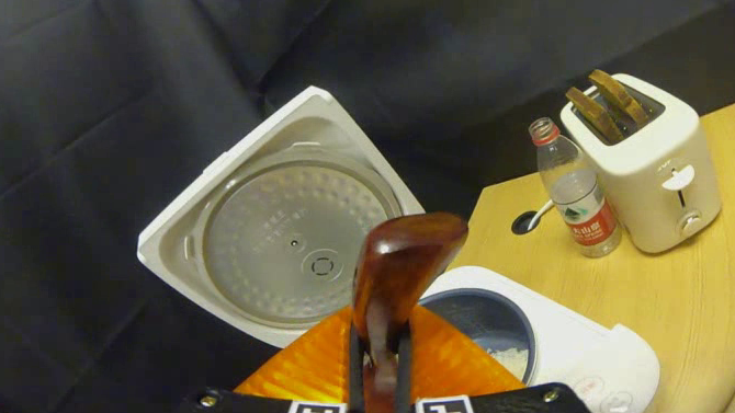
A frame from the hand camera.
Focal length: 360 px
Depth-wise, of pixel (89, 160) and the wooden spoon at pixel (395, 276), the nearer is the wooden spoon at pixel (395, 276).
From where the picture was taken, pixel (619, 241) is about 38 centimetres away.
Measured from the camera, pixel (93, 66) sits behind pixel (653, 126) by 38 centimetres.
